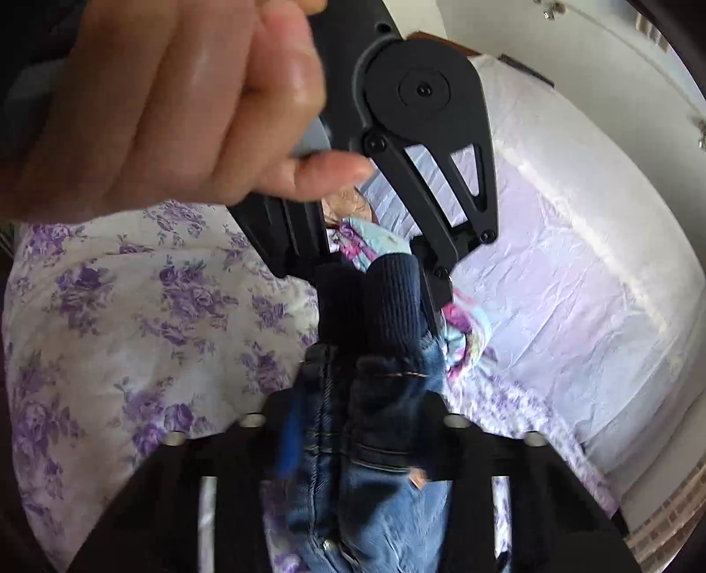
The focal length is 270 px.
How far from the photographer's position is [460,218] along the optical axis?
869 mm

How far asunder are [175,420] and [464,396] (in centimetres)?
54.3

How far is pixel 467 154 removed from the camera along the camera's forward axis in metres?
0.823

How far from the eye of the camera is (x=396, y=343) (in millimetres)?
106

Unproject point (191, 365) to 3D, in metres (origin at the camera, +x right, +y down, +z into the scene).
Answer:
(-0.102, 0.040, 0.145)

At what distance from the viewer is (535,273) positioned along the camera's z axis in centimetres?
76.4

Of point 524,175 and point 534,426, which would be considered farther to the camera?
point 524,175

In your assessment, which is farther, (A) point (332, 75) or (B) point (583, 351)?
(B) point (583, 351)

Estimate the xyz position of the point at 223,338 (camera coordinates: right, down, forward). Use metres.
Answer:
(-0.096, 0.027, 0.182)

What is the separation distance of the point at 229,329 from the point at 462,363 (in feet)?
1.525

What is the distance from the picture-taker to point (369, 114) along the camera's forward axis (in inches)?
3.49

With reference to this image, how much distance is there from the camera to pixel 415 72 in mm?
74

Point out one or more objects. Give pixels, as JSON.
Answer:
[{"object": "ribbed waistband", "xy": [388, 300]}]

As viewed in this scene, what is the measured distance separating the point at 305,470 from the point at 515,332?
912 millimetres

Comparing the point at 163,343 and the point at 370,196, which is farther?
the point at 370,196

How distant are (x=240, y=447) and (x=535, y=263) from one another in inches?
37.78

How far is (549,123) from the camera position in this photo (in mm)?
675

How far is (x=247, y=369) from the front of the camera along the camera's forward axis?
0.181 metres
